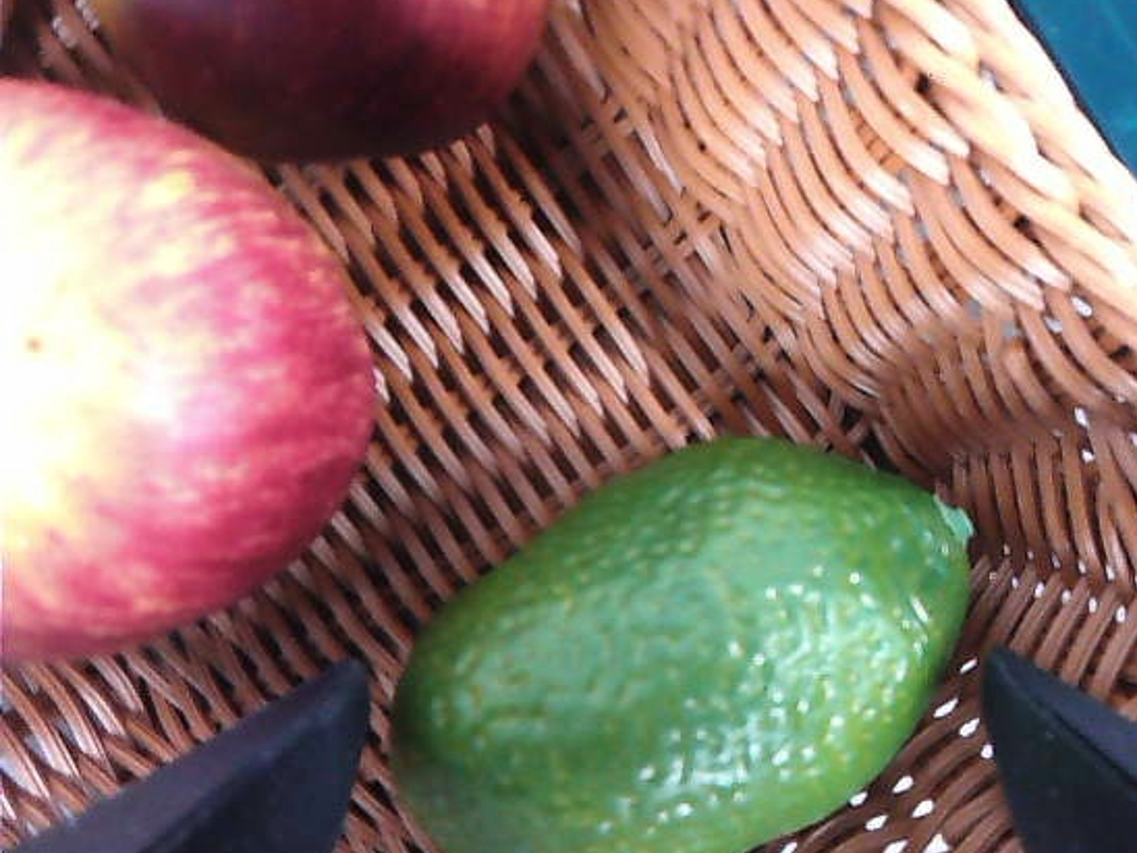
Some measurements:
how wide the avocado is? Report lengths in inches. Reply in plain English.
Answer: About 2.0 inches.
Estimate the actual length of the avocado. Report lengths in inches. Reply in plain English.
Answer: Somewhere around 3.4 inches.
Please determine how far apart the red peach at x=169, y=370 and the avocado at x=685, y=663 are. Report lengths in inches. Reply in plain English.
Answer: approx 2.7 inches
What is the depth value of the avocado? Report lengths in inches. Reply in plain English.
Answer: Approximately 4.5 inches.
What's the range from the camera to the basket? Report lengths in inches. Reply in plain English.
Answer: Approximately 5.4 inches.
Depth reading at the red peach? Report lengths in inches. Reply in plain English.
Answer: Looks like 4.3 inches.
